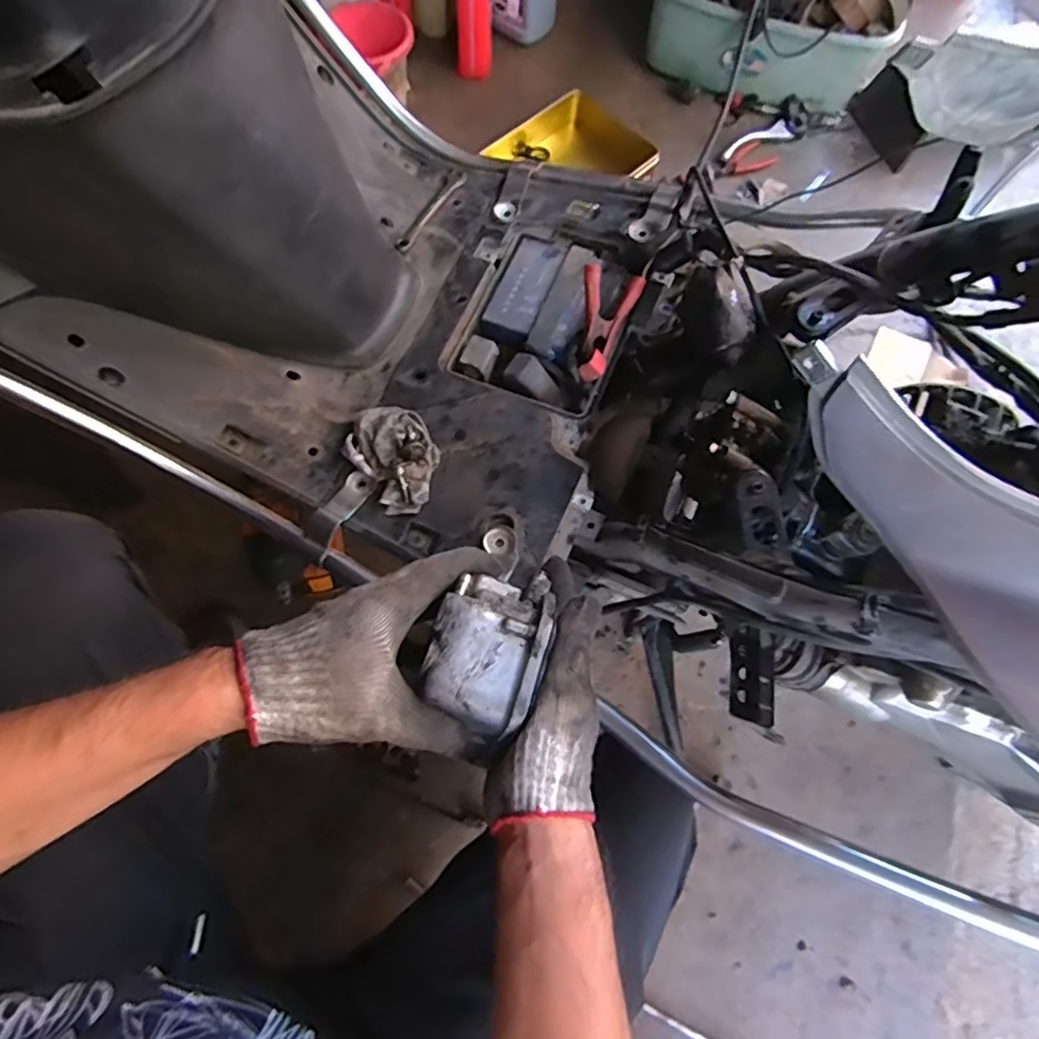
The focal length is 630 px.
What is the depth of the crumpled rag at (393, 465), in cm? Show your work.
Edge pixels: (393, 406), (393, 516)
Actual size ≈ 10.0 cm
Size in the image = 516 - 406 = 110 px
Depth = focal length × actual size / size in the image = 630 × 10.0 / 110 = 57.3 cm
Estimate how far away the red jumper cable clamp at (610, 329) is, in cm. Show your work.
Edge pixels: (631, 277), (600, 377)
Actual size ≈ 9.9 cm
Size in the image = √((631 - 600)² + (377 - 277)²) = 105 px
Depth = focal length × actual size / size in the image = 630 × 9.9 / 105 = 59.4 cm
